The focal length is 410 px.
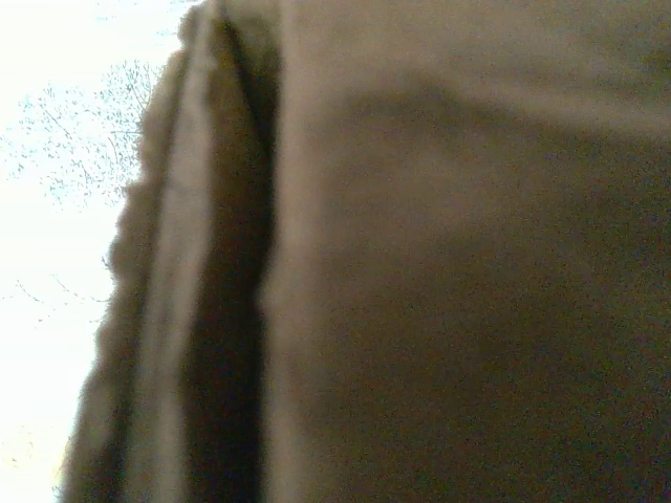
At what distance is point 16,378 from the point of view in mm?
179

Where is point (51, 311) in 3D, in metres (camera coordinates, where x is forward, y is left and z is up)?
(0.184, 0.131, -0.027)

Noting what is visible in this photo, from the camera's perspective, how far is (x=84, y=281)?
185mm

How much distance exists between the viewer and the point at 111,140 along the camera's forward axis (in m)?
0.198

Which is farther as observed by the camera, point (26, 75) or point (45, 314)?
point (26, 75)

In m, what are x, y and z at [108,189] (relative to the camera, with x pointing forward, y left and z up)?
(0.193, 0.110, 0.030)

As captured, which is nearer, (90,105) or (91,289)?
(91,289)

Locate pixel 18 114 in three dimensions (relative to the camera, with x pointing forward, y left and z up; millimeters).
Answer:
(208, 165, 71)

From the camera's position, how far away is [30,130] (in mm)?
205

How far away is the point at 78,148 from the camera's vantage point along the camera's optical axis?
7.85 inches

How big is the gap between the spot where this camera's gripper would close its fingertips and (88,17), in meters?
0.242

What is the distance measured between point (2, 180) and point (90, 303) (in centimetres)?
8.3

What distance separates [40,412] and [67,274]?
61 mm

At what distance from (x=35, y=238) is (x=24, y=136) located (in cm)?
5.5

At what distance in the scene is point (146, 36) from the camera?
0.683 ft

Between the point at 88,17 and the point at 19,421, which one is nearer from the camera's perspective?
the point at 19,421

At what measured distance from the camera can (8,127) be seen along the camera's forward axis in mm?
207

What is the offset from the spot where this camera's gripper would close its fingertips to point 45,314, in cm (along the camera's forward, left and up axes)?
(9.0, 13.5, 0.6)

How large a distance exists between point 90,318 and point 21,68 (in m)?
0.142

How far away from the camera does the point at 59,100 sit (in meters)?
0.207

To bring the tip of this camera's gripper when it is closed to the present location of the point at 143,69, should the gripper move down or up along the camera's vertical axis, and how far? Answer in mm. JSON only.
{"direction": "up", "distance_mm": 127}

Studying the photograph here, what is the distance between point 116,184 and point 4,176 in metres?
0.062

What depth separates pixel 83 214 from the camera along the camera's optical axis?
192mm

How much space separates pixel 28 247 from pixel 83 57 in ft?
0.335
